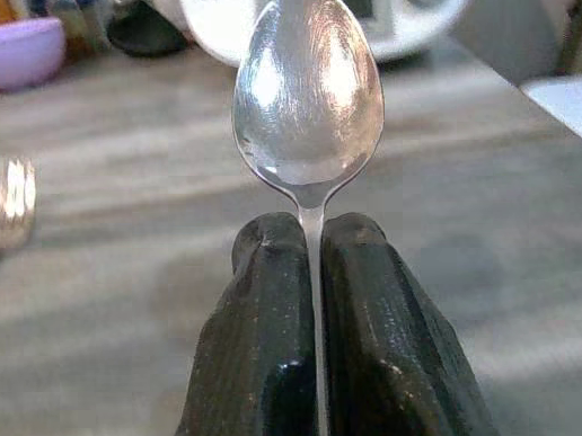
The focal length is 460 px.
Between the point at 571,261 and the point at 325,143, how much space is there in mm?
121

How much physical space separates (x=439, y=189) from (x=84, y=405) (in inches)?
7.18

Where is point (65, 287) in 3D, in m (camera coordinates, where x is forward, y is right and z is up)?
(0.202, -0.101, -0.031)

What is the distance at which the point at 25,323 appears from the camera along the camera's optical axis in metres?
0.185

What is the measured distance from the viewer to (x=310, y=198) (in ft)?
0.381

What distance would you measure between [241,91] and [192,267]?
0.104 metres

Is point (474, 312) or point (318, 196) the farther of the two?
point (474, 312)

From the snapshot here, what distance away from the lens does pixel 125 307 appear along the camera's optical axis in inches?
7.36

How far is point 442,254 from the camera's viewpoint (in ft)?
0.626

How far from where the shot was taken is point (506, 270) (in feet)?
0.581

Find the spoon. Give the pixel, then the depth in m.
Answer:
(308,89), 0.118 m

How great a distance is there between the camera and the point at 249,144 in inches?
4.69

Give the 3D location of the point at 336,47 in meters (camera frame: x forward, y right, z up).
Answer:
(0.120, 0.012, 0.044)

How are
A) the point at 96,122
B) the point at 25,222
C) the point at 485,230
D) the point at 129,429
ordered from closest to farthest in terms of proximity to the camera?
the point at 129,429
the point at 485,230
the point at 25,222
the point at 96,122

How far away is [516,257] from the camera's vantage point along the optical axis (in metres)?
0.183

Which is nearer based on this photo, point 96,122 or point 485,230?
point 485,230

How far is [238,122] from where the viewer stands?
0.121 m

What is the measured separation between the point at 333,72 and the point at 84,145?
0.952 feet
